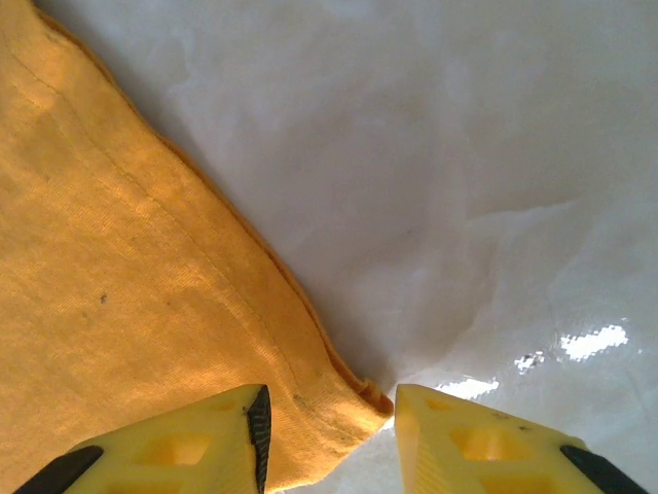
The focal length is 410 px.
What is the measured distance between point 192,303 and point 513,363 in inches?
3.34

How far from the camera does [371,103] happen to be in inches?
3.63

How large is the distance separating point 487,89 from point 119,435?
0.10 metres

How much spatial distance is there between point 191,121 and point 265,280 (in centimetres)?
4.4

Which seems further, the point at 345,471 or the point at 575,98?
the point at 345,471

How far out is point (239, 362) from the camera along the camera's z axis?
4.33 inches

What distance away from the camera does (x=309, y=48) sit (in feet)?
0.30

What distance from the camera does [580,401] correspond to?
0.326 ft

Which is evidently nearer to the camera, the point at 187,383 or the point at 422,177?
the point at 422,177

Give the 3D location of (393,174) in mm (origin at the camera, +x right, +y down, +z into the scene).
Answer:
(15, -18, 95)

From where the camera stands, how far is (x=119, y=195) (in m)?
0.11

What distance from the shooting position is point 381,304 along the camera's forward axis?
104 millimetres

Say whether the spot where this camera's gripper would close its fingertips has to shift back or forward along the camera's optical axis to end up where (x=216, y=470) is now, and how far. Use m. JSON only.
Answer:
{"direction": "back", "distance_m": 0.035}

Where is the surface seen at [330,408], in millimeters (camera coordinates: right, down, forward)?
(0, 41, 106)

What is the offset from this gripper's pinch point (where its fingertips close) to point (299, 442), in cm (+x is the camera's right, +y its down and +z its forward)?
(-0.9, 1.8, 1.9)

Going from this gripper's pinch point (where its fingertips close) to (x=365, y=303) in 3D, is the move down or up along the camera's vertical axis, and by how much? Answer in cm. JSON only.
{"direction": "up", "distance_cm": 2.2}

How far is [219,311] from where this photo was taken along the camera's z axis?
108 millimetres

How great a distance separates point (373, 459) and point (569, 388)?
5.6cm

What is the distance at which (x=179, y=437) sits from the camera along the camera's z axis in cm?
7.1

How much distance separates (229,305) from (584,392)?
0.302ft

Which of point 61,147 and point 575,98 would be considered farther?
point 61,147

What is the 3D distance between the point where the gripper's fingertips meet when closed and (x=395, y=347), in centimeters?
2.3

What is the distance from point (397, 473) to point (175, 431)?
0.239ft

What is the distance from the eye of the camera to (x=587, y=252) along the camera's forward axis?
91 millimetres

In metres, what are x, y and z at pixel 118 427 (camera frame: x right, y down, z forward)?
(-0.067, 0.056, 0.128)
